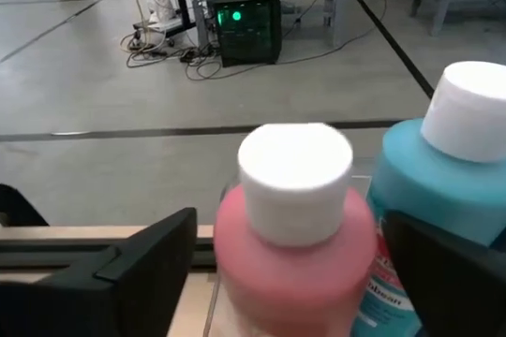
Were the blue bottle at pixel x=451, y=178 and the pink bottle at pixel x=293, y=245 swapped, would the camera then see the pink bottle at pixel x=293, y=245 to the left or right of the blue bottle at pixel x=451, y=178?

Right.

Split the photo with one vertical cut so the pink bottle at pixel x=293, y=245 and the blue bottle at pixel x=451, y=178 land in different parts: is the pink bottle at pixel x=293, y=245 in the left or right part?

Left.

